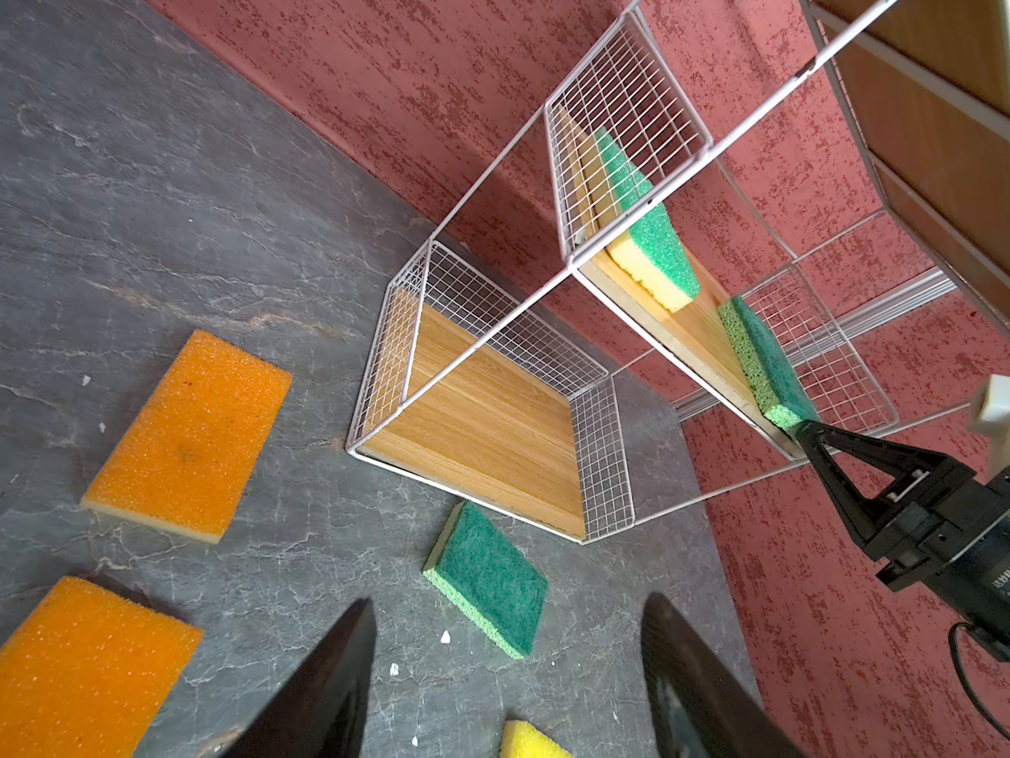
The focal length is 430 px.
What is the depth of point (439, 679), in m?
0.321
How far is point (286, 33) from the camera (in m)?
0.458
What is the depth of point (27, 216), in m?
0.269
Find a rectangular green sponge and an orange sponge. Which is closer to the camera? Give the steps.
Rectangular green sponge: at (780, 396), depth ~ 31.8 cm
Orange sponge: at (174, 475), depth ~ 24.5 cm
Depths: 24.5 < 31.8
Answer: orange sponge
